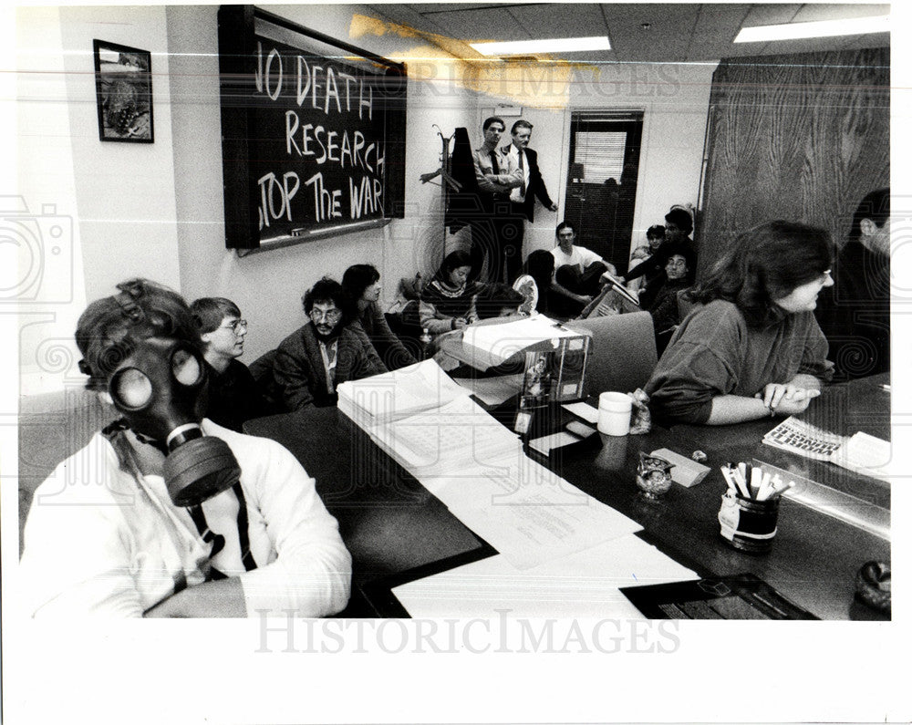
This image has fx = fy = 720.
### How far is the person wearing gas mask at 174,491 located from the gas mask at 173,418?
12.7 centimeters

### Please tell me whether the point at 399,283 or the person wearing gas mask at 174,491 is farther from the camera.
The point at 399,283

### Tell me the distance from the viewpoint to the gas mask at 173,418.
126.2 centimeters

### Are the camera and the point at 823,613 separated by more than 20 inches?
Yes

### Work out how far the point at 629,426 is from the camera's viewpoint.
160.3 centimeters

